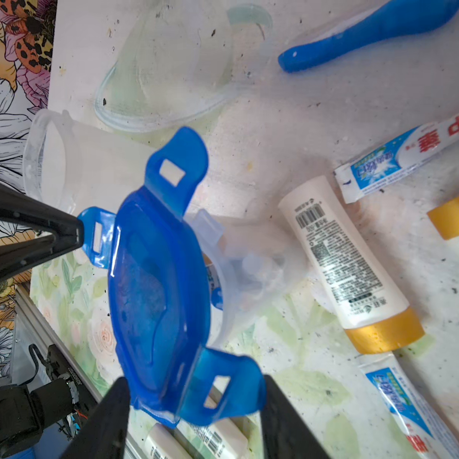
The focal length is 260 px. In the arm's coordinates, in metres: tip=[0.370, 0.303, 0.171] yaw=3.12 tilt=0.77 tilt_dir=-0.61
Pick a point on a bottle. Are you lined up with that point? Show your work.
Bottle: at (375, 314)
Going straight down, the gripper lands at: (311, 294)
Offset right in the image ~ 0.046 m
Offset up in the image ~ 0.000 m
Image right, in the arm's axes = (cos(yaw), sin(yaw)) = (cos(3.12), sin(3.12)) = (-1.000, 0.022)
Image up, in the arm's axes = (-sin(yaw), cos(yaw)) = (-0.022, -1.000)
Move = offset right * image right + offset up * image up = 0.046 * (-1.000, 0.022) + 0.000 * (-0.022, -1.000) = (-0.046, 0.001) m
New position = tip + move = (0.370, 0.303) + (-0.046, 0.001) = (0.324, 0.304) m
Distance to move = sqrt((-0.046)**2 + 0.001**2) = 0.046 m
Lined up (within 0.02 m)? 0.046 >= 0.02, so no
